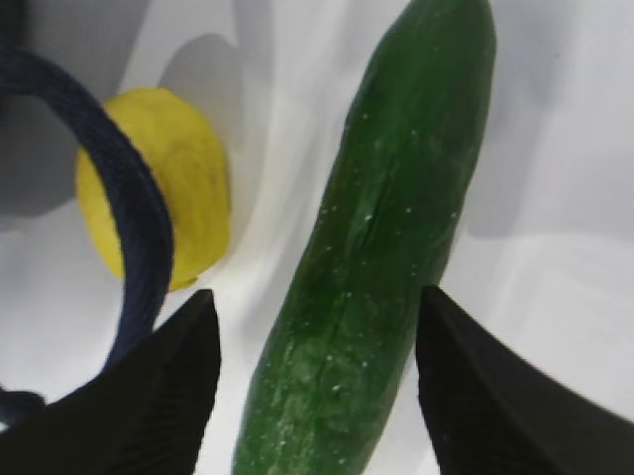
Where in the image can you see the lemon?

(183,168)

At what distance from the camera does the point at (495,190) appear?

About 0.166 m.

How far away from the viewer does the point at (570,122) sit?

About 0.157 m.

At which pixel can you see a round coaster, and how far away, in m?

No round coaster in this image.

